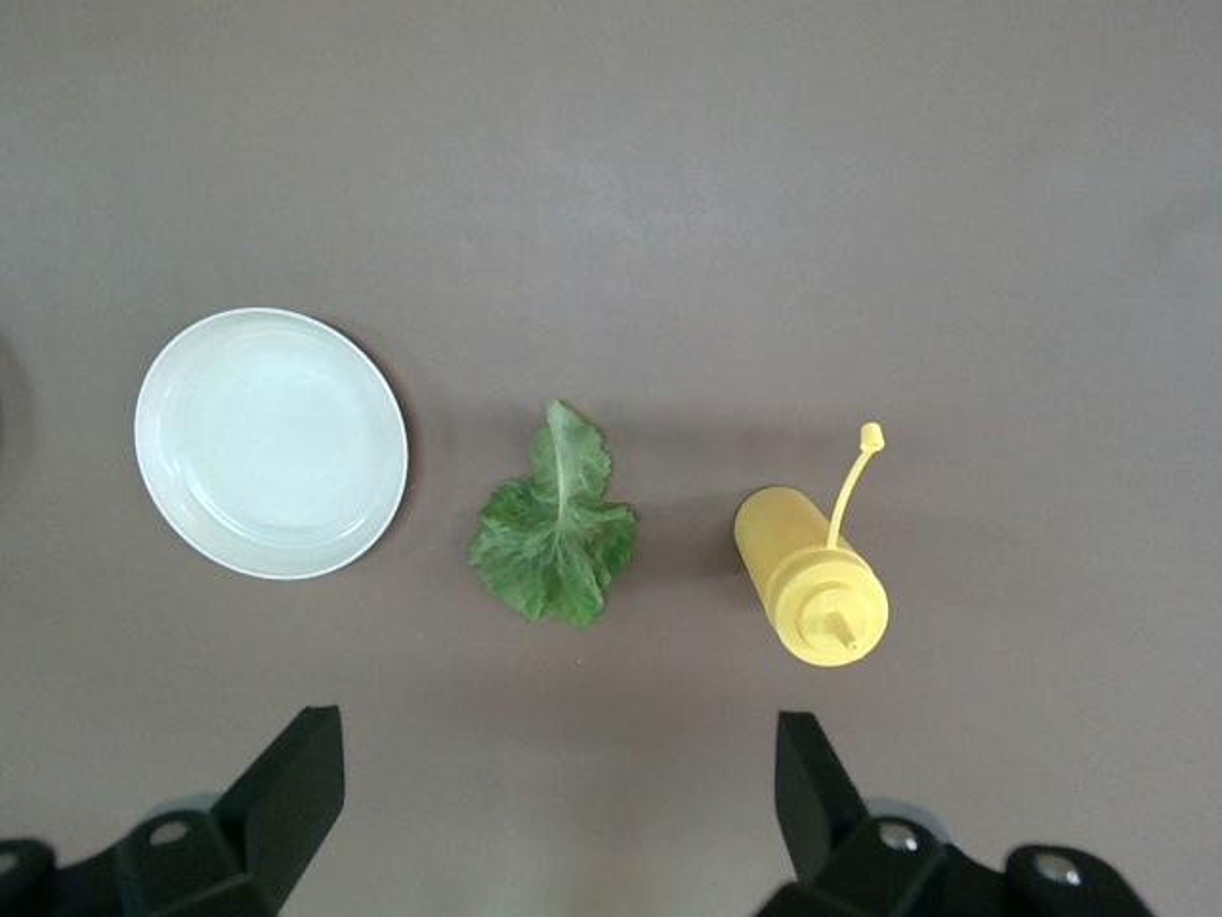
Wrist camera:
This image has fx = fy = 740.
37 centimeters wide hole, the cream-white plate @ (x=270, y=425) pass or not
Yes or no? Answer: yes
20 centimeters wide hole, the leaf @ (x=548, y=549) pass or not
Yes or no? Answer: yes
